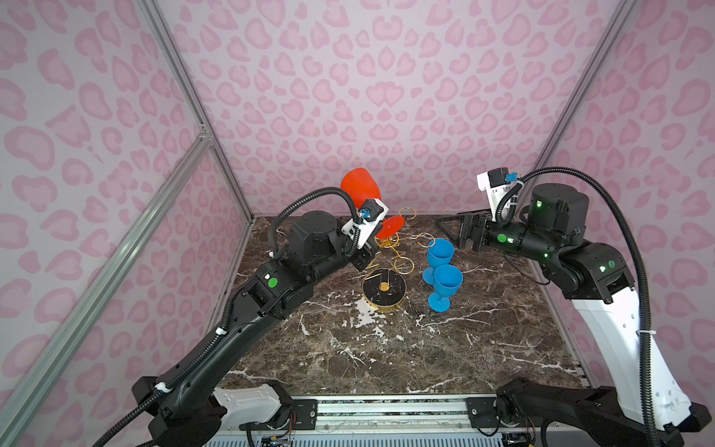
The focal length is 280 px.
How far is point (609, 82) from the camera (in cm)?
77.8
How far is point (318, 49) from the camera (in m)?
0.796
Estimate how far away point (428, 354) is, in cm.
85.0
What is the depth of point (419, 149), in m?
1.029
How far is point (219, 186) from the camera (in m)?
1.054
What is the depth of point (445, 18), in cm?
74.6
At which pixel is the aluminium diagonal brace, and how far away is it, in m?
(94, 290), 0.552 m
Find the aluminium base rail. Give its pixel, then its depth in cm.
(357, 416), 75.7 cm
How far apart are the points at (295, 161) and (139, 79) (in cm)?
48.2
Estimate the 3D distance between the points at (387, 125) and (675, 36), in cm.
71.1
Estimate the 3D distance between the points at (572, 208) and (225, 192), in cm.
110.6
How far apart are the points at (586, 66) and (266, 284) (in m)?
1.058
